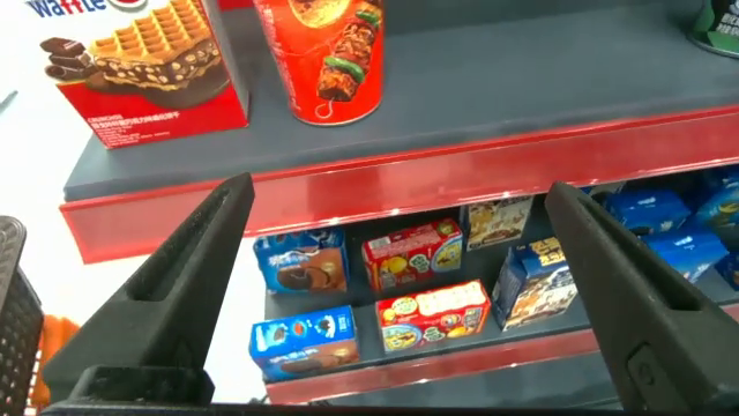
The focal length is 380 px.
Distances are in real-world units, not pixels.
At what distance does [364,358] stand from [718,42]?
506 mm

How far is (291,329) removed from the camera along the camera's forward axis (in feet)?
1.606

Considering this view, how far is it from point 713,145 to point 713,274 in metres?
0.505

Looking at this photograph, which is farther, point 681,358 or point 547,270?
point 547,270

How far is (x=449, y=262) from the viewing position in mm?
619

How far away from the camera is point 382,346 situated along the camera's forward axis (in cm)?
55.5

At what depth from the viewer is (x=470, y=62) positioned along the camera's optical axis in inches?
11.45

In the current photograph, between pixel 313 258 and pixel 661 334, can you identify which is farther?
pixel 313 258

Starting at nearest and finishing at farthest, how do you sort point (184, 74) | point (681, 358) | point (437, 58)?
point (681, 358)
point (184, 74)
point (437, 58)

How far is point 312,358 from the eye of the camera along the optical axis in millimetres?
501

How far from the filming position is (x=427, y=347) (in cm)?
55.1

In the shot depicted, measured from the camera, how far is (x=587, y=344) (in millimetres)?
577

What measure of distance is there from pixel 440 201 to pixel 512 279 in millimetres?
307

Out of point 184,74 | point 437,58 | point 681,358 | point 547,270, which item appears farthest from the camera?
point 547,270

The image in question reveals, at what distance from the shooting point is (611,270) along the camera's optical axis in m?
0.092

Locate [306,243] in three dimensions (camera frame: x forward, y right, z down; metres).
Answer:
(0.563, -0.094, 0.047)

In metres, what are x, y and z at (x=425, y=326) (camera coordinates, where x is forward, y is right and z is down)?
(0.517, 0.076, 0.158)

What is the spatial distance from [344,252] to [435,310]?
0.161 m

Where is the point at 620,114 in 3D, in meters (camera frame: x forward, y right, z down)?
(0.246, 0.165, -0.064)

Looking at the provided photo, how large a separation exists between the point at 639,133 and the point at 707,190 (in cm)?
49.6

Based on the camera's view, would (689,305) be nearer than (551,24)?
Yes

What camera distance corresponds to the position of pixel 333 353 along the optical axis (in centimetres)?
49.9

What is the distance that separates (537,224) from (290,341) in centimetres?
47.2
